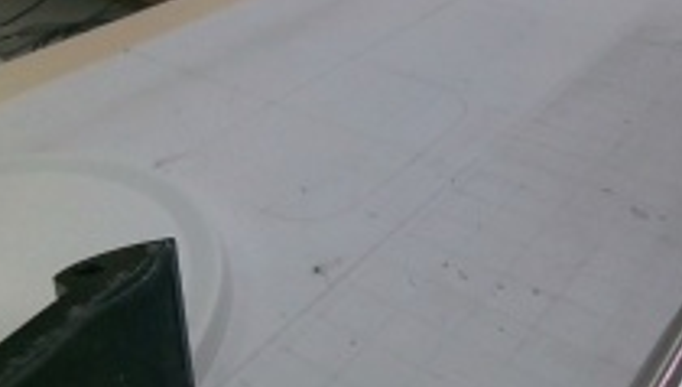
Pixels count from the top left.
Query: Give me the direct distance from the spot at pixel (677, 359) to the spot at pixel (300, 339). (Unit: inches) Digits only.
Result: 5.2
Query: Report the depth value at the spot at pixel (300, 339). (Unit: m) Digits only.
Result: 0.259
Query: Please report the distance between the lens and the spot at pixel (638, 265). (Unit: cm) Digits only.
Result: 27.5
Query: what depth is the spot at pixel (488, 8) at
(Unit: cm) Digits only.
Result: 51.1
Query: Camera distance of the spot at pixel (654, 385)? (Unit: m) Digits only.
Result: 0.216
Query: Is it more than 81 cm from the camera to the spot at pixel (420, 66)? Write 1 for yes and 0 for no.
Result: 0
